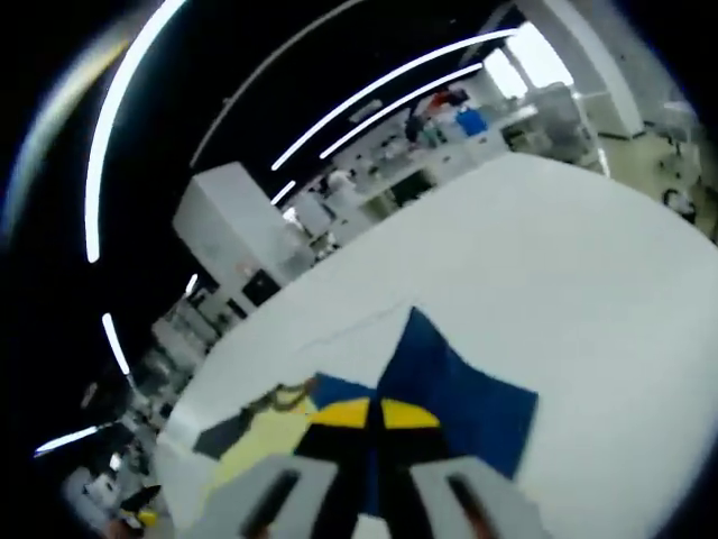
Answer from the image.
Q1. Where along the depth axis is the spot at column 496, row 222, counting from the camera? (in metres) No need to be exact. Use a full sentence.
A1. The camera sees the spot at column 496, row 222 at a depth of 0.39 metres.

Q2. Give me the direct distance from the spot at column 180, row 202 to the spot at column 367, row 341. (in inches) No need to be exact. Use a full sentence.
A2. In the real scene, the spot at column 180, row 202 and the spot at column 367, row 341 are separated by 136 inches, point to point.

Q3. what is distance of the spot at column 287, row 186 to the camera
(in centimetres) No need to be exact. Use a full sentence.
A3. In this image, the depth of the spot at column 287, row 186 is roughly 579 centimetres.

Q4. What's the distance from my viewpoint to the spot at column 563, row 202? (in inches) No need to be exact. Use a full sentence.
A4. The spot at column 563, row 202 has a depth from the camera of 11 inches.

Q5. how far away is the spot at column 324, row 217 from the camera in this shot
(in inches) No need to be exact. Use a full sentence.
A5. The spot at column 324, row 217 has a depth from the camera of 94 inches.

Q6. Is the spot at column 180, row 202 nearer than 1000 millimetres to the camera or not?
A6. No

